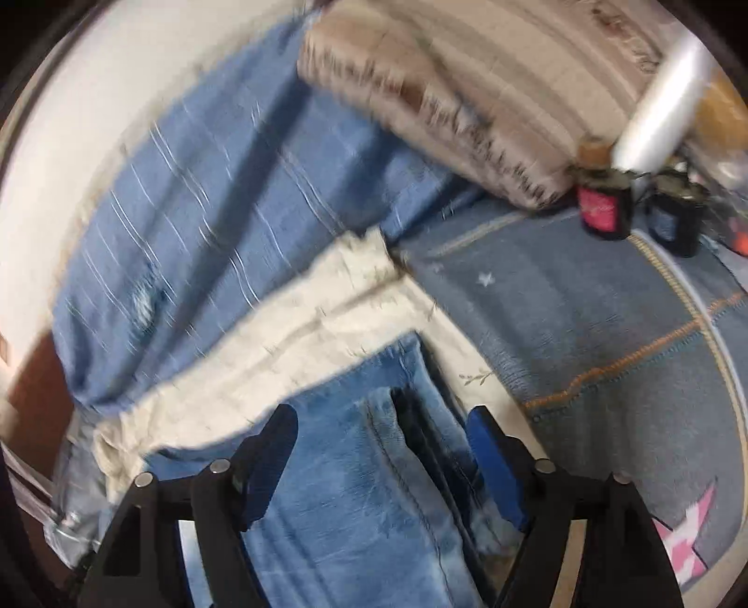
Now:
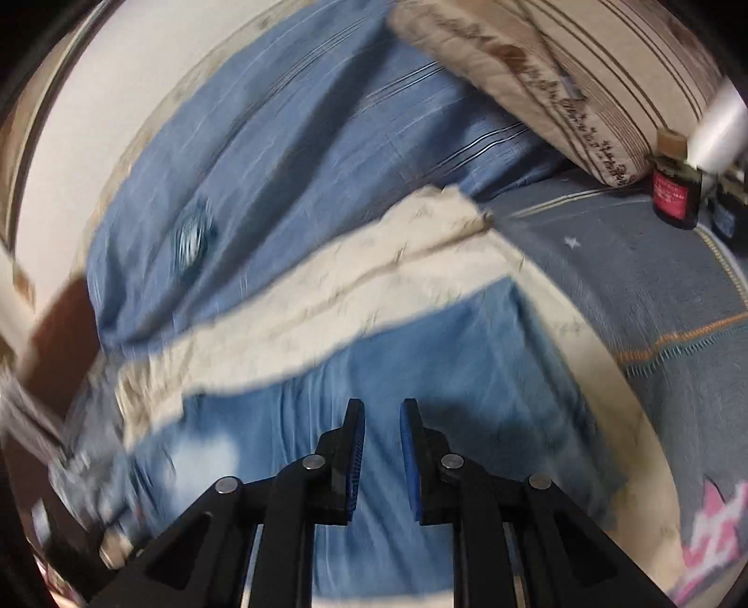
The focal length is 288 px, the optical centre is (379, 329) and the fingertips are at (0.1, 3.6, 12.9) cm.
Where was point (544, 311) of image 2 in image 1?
[450, 360]
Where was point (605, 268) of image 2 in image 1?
[519, 305]
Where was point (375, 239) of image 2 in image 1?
[300, 296]
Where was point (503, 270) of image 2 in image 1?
[409, 322]
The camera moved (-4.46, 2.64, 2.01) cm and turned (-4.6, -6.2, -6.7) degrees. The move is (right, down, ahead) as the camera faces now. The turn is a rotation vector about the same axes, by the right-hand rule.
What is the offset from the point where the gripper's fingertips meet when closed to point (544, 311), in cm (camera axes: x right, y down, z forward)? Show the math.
Match in image 1: (450, 360)
Lens distortion: too large to triangulate
Depth ≈ 17.4 cm
Right of the camera ≈ 11.4 cm
Down from the camera ≈ -1.3 cm
Offset = (right, down, depth) - fingertips = (11.4, -1.3, 17.4) - (0.1, 3.6, 12.9) = (11.3, -4.9, 4.5) cm
Between the fingers? no
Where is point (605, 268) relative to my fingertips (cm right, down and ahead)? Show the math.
Match in image 1: (519, 305)
Lens distortion: too large to triangulate
Depth ≈ 16.6 cm
Right of the camera ≈ 17.4 cm
Down from the camera ≈ -4.7 cm
Offset = (right, down, depth) - fingertips = (17.4, -4.7, 16.6) - (0.1, 3.6, 12.9) = (17.3, -8.3, 3.7) cm
Between the fingers? no
